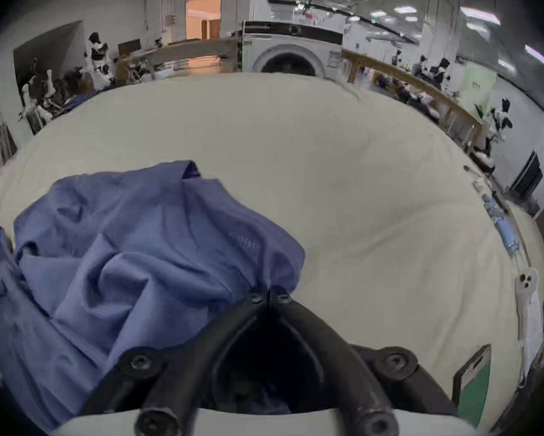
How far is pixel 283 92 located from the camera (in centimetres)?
37.9

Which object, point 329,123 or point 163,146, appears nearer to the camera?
point 163,146

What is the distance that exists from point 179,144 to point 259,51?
103.3 cm

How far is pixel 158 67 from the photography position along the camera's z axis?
2.232m

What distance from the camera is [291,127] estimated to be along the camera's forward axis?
255 millimetres

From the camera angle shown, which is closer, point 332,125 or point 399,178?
point 399,178

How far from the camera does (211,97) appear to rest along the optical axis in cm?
33.8

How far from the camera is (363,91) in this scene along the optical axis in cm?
53.2

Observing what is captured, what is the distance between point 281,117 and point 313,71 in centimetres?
96.5

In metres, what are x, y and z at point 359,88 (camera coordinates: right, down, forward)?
(0.358, -0.512, 0.559)

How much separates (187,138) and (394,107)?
2.263 ft

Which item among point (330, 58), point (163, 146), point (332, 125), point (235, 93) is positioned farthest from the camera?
point (330, 58)

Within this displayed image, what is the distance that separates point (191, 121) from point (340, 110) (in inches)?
12.02

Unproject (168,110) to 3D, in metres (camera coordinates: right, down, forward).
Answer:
(-0.211, -0.218, 0.291)

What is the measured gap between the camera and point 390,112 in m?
0.414

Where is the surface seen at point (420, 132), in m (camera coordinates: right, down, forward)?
(0.414, -0.226, 0.358)

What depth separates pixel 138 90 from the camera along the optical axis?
0.449m

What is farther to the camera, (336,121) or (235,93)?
(235,93)

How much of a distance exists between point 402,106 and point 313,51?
62.1 centimetres

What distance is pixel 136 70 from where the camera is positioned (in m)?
2.138

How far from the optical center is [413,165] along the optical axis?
0.787 feet

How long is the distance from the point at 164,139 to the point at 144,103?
27.8 cm

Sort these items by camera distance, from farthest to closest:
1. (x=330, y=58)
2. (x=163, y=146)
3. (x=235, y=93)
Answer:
(x=330, y=58), (x=235, y=93), (x=163, y=146)
